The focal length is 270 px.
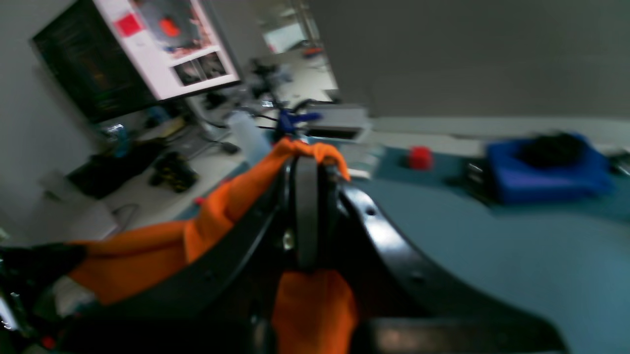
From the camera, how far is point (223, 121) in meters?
1.033

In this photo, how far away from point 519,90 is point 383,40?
26.7cm

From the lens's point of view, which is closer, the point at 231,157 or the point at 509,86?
the point at 509,86

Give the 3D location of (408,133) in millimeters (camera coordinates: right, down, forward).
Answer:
(199, -94, 581)

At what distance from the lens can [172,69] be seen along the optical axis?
2.507ft

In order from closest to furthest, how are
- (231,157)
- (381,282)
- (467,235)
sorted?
(381,282), (467,235), (231,157)

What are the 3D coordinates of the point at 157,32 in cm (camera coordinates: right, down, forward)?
(-41.2, -37.9, 69.8)

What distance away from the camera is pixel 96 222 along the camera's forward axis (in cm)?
77.6

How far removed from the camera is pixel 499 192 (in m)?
0.366

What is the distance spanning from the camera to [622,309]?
24.5 centimetres

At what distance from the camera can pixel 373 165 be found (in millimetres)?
538

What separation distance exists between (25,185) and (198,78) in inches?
29.54

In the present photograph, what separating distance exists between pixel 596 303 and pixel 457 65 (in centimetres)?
41.4

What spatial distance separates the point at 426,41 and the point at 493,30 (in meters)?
0.107

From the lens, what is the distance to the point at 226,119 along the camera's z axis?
3.420ft

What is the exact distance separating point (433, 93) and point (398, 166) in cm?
18.6

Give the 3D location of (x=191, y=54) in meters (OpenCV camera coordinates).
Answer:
(-0.327, -0.324, 0.709)

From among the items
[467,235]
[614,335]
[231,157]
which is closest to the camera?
[614,335]

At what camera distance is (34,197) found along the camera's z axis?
92.7 centimetres

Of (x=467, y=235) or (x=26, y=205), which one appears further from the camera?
(x=26, y=205)

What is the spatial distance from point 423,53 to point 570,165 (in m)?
0.312

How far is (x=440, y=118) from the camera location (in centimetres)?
58.2

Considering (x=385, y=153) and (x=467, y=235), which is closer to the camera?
(x=467, y=235)
